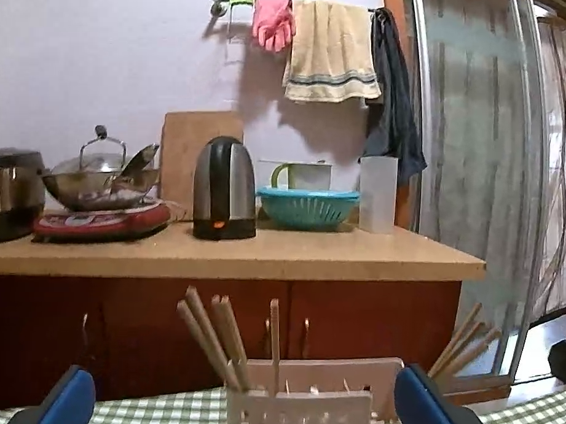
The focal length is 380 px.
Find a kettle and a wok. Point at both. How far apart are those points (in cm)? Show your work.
Kettle: pixel (224, 189), depth: about 80.1 cm
Wok: pixel (101, 183), depth: about 82.0 cm
Gap across the image: about 28.9 cm
Depth gap = 82.0 - 80.1 = 1.9 cm
Total distance = sqrt(gap across the image^2 + depth gap^2) = sqrt(28.9^2 + 1.9^2) = 29.0 cm
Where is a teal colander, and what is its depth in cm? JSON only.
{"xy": [307, 207], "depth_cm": 94.6}
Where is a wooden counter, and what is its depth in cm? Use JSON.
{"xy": [221, 253], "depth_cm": 70.6}
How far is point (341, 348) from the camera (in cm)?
72.7
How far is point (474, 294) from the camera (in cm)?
154.4
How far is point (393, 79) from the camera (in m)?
1.034
